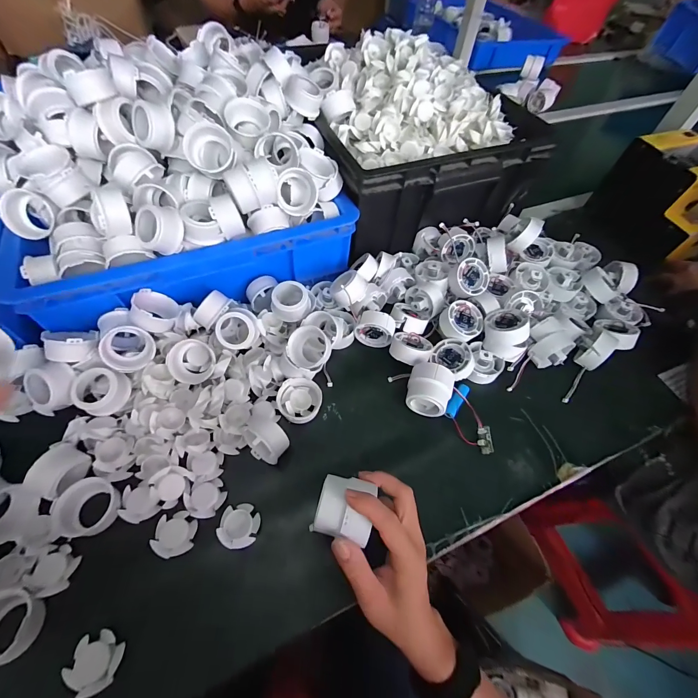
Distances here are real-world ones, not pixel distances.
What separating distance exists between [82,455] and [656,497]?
0.873 metres

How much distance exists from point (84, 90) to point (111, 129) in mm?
43

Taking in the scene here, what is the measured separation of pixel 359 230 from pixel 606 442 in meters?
0.449

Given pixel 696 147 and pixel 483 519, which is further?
pixel 696 147

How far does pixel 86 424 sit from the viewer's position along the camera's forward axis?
14.78 inches

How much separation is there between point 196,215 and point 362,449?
346 mm

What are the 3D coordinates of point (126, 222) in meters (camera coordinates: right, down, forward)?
(-0.242, -0.137, 0.366)

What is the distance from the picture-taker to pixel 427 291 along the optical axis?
480 mm

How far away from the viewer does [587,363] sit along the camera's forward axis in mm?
463

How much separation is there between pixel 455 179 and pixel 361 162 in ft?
0.454

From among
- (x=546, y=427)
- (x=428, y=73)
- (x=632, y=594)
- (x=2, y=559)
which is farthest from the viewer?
(x=632, y=594)

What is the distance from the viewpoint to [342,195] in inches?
18.64

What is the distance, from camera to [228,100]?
41.2cm

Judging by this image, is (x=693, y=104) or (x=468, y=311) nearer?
(x=468, y=311)

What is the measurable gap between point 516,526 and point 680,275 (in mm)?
648

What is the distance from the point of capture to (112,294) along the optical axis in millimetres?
392

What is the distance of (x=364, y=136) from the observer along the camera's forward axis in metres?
0.511

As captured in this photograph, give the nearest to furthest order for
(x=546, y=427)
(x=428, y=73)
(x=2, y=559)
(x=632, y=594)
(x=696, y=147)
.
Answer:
(x=2, y=559) < (x=546, y=427) < (x=428, y=73) < (x=696, y=147) < (x=632, y=594)

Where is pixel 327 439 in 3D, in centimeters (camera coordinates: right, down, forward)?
(-2.6, 11.0, 41.2)

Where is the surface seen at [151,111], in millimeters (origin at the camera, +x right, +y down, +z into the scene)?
(-227, -273, 387)

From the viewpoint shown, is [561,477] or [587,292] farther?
[587,292]

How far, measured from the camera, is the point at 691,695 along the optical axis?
71.6 centimetres

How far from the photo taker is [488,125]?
1.665ft
